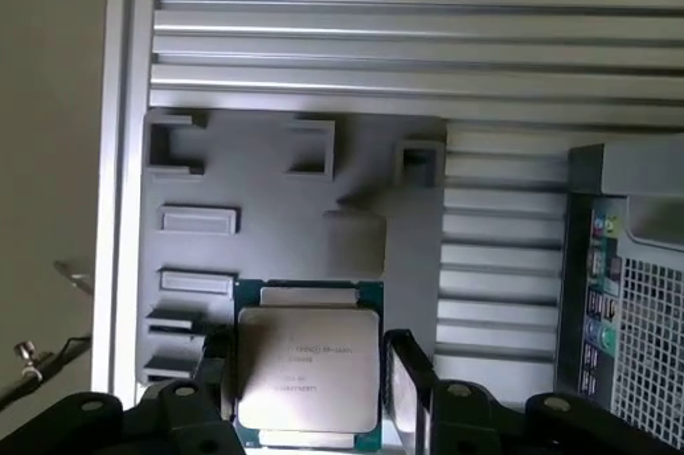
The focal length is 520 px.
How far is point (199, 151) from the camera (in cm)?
37.0
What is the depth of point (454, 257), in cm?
35.9
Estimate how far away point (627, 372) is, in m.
0.28
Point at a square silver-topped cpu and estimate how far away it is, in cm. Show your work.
Position in the image: (307, 360)
Edge pixels: (308, 308), (308, 430)
Span in pixels = 430 - 308 = 122 px
Real span: about 3.2 cm
Depth = focal length * real span / span in pixels = 520 * 3.2 / 122 = 13.6 cm
